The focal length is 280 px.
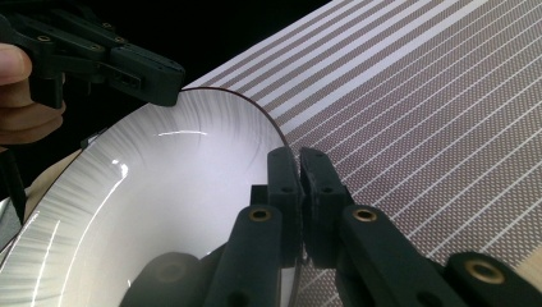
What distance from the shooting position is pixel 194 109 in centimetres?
18.4

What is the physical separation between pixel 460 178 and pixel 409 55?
0.13 metres

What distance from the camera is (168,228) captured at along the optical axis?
18.5 centimetres

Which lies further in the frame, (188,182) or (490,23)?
(490,23)

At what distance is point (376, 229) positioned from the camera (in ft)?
0.21

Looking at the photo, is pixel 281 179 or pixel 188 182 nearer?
pixel 281 179

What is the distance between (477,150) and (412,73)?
88mm

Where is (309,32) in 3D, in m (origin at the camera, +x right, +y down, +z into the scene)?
(0.046, -0.139, 0.318)

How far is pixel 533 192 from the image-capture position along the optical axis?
0.484 feet

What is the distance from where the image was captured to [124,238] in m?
0.18

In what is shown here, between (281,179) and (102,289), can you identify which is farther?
(102,289)

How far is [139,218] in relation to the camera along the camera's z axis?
0.620 feet

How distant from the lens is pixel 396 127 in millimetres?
199

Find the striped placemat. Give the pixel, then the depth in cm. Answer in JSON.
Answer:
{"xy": [409, 109], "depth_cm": 20.7}

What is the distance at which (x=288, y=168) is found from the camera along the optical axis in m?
0.09

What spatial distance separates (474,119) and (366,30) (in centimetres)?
15.3

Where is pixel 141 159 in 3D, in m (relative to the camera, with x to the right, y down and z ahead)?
(-0.091, 0.004, 0.196)

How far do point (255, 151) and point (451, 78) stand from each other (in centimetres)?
16.8
